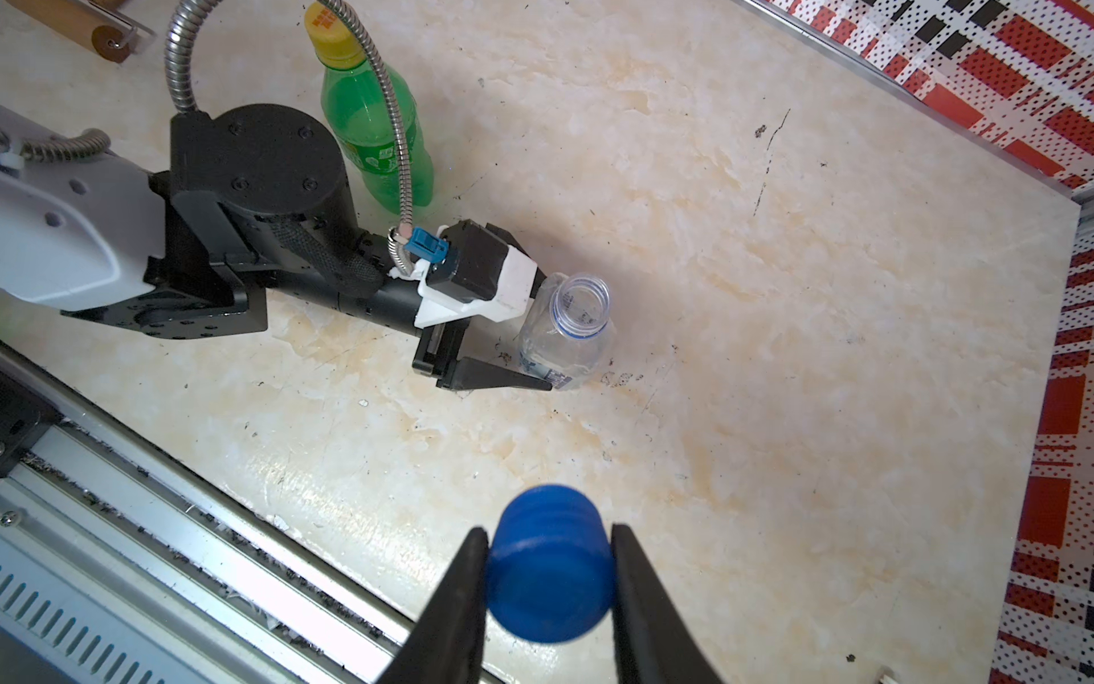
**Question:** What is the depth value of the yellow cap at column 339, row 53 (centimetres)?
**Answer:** Approximately 22.7 centimetres

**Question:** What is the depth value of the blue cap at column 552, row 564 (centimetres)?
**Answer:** Approximately 8.1 centimetres

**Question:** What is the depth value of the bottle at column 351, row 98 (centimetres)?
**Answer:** Approximately 25.4 centimetres

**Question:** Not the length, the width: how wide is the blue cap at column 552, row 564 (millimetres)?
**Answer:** Approximately 27 millimetres

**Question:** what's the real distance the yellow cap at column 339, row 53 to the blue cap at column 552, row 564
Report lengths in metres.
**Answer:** Approximately 0.279 metres

